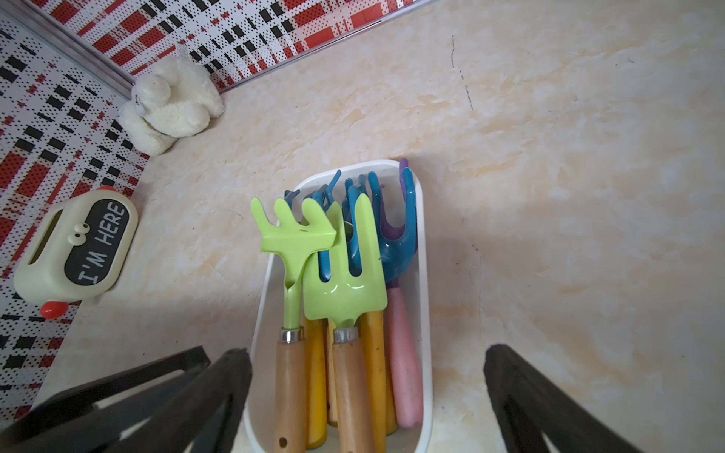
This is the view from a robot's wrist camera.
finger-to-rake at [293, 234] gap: 0.15 m.
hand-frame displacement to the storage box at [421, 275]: Right 0.04 m, then down 0.04 m, then forward 0.10 m.
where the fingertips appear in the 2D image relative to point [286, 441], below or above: Above.
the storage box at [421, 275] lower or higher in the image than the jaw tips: Higher.
